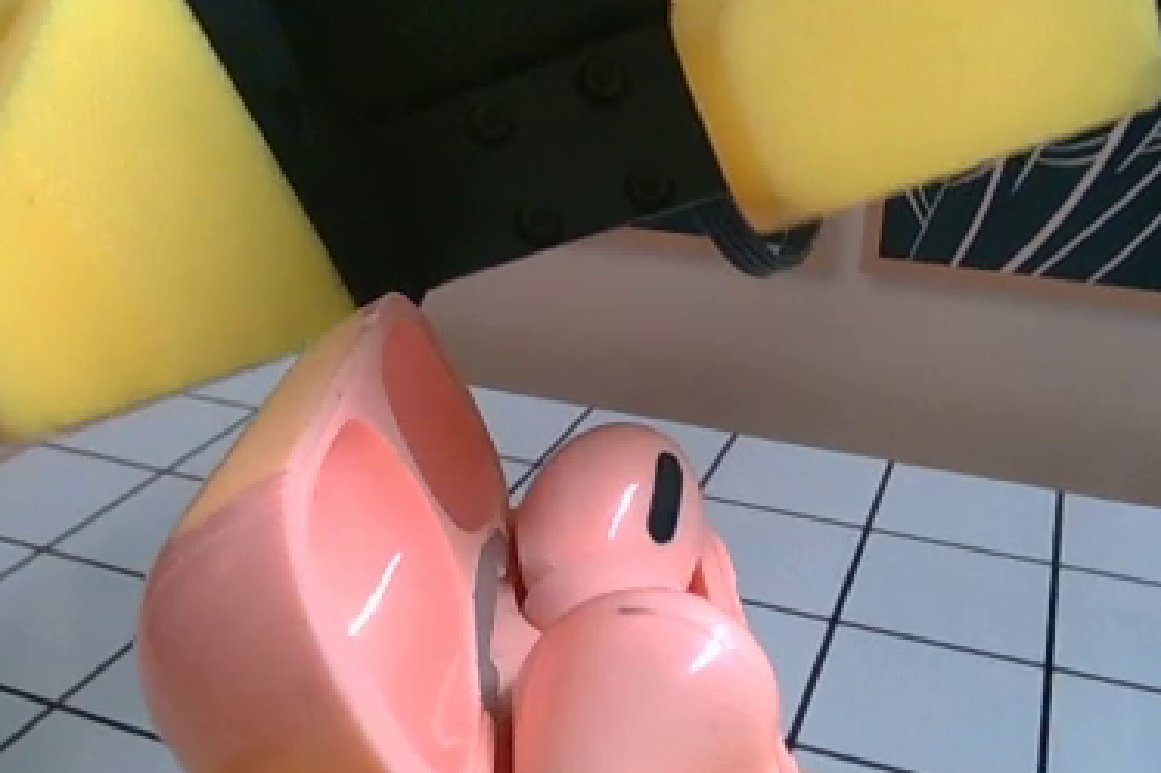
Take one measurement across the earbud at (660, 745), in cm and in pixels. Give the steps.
Actual size ≈ 1.5 cm
Edges: (513, 745), (780, 745)
Apparent size = 780 - 513 = 267 px
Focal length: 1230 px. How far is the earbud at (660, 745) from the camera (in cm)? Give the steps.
Depth = focal length · actual size / apparent size = 1230 · 1.5 / 267 = 6.9 cm
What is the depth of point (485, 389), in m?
0.930
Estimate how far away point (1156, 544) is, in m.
0.674
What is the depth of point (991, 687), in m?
0.555
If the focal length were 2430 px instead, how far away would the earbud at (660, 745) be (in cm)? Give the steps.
Depth = focal length · actual size / apparent size = 2430 · 1.5 / 267 = 13.7 cm
